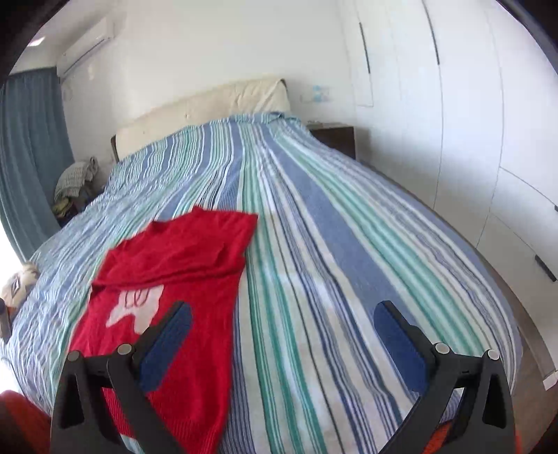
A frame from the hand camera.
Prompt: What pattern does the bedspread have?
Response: stripes

Prompt: Which has the larger distance to the camera, the spot at (334, 138) or point (299, 423)?
Response: the spot at (334, 138)

Prompt: Quick check: how far is point (423, 234) from the spot at (163, 297)? In m, please.
Response: roughly 0.439m

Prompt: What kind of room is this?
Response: a bedroom

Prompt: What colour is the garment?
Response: red

Prompt: Given the spot at (348, 244) and the spot at (209, 108), return the one closer to the camera.
Response: the spot at (348, 244)

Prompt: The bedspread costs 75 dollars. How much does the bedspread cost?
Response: 75 dollars

Prompt: How far does the spot at (163, 297) lie from the point of view of this shot? In m, please.
Response: roughly 0.298m

